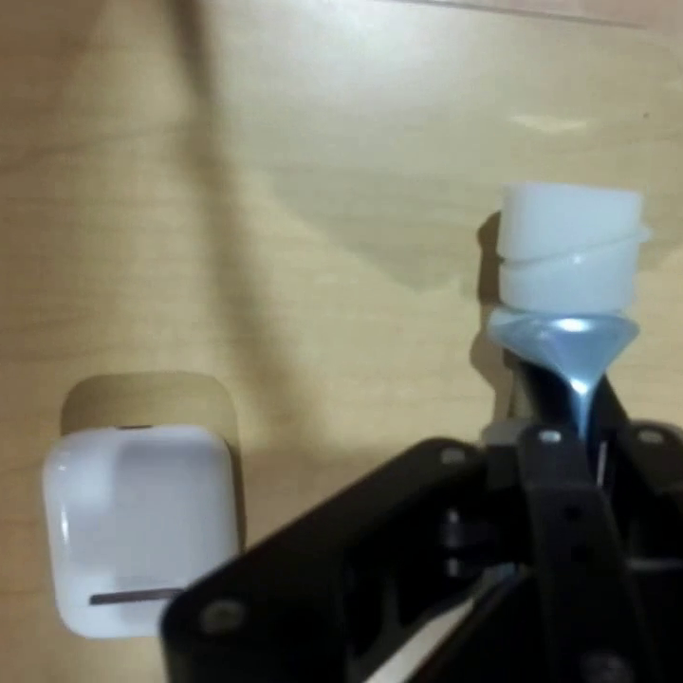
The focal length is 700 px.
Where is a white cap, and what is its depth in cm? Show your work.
Position in the image: (571, 235)
Opposite edges: (498, 243), (637, 256)
Span in pixels = √((637 − 498)² + (256 − 243)²) = 140 px
Physical span ≈ 3.0 cm
Depth = focal length × physical span ÷ span in pixels = 700 × 3.0 ÷ 140 = 15.0 cm
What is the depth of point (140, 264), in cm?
17.0
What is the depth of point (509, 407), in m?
0.183
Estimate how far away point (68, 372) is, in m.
0.173
